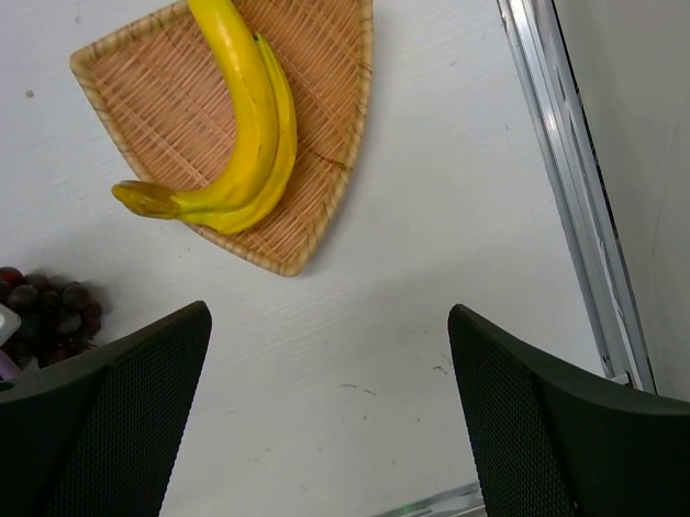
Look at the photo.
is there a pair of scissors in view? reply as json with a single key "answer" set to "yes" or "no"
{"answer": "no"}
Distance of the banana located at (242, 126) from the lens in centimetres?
Approximately 28.6 centimeters
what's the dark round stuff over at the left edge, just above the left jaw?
a bunch of dark grapes
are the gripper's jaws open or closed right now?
open, holding nothing
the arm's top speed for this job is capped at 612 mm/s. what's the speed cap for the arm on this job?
the arm's speed is capped at 612 mm/s.
